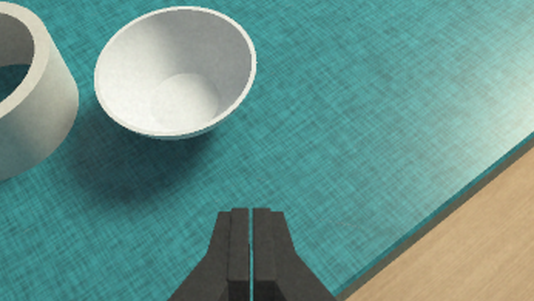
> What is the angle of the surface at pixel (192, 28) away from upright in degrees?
Approx. 29 deg
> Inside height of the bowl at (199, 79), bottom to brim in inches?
Approx. 1.3 inches
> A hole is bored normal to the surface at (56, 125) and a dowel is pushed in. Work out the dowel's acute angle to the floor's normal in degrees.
Approx. 90 deg
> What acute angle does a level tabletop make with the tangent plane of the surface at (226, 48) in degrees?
Approx. 58 deg
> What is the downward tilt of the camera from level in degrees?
Approx. 60 deg
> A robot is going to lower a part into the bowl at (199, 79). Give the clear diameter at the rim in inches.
Approx. 3.2 inches
